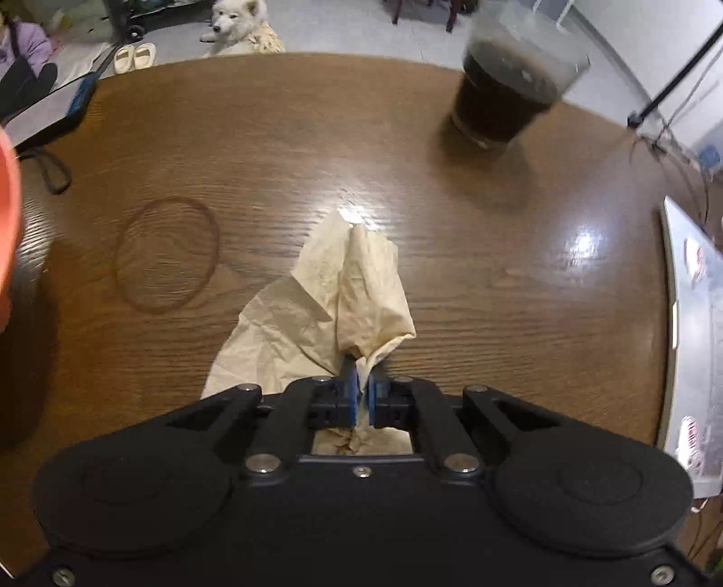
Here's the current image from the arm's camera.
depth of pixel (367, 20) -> ~151.5 centimetres.
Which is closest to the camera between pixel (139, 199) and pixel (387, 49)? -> Pixel (139, 199).
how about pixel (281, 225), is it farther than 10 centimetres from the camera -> Yes.
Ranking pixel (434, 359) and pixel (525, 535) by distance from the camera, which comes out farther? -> Pixel (434, 359).
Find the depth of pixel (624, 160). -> ~28.5 centimetres.
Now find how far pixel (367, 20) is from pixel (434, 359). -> ~212.1 centimetres.
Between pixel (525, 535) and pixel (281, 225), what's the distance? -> ~19.1 centimetres.
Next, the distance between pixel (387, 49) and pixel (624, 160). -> ~161.4 centimetres.
